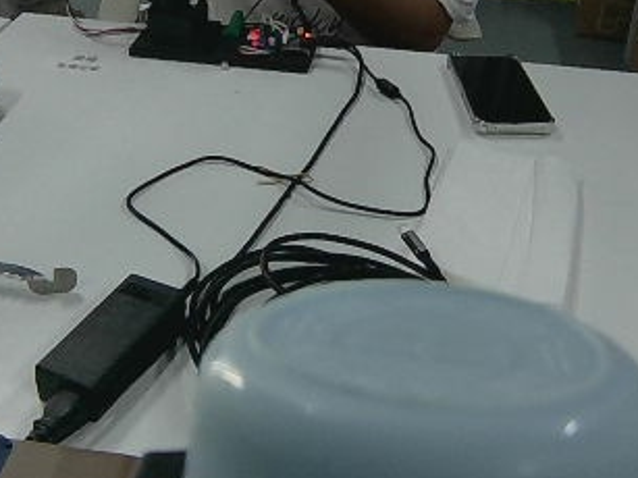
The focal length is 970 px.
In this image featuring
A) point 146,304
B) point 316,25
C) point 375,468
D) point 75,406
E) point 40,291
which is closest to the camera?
point 375,468

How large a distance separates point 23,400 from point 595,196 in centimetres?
49.7

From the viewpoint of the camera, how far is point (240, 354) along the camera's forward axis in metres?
0.117

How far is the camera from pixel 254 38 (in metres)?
1.047

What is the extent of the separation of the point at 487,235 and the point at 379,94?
0.260 m

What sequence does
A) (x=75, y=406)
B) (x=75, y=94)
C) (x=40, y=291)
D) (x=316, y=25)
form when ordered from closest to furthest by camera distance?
(x=75, y=406) < (x=40, y=291) < (x=75, y=94) < (x=316, y=25)

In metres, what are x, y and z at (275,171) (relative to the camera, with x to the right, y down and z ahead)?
(-0.039, -0.060, 0.857)

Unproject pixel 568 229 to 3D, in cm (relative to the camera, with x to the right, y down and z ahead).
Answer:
(20.4, -0.8, 79.3)

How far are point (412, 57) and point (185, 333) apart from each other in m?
0.519

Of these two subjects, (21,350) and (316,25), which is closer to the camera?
(21,350)

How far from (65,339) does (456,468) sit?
21.73 inches

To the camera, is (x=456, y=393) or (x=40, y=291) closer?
(x=456, y=393)

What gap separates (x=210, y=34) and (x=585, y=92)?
0.409 metres

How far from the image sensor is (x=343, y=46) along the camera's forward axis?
107.3 cm

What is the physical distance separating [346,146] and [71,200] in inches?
10.00

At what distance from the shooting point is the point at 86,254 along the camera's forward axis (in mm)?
746

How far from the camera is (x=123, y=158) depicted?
863 mm

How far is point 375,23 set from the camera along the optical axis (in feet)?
4.341

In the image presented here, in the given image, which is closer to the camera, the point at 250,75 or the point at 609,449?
the point at 609,449

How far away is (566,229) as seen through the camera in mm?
793

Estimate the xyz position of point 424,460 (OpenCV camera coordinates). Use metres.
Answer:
(0.011, 0.022, 0.101)

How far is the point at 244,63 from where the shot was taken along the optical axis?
102.9 centimetres

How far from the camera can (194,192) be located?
0.824 metres
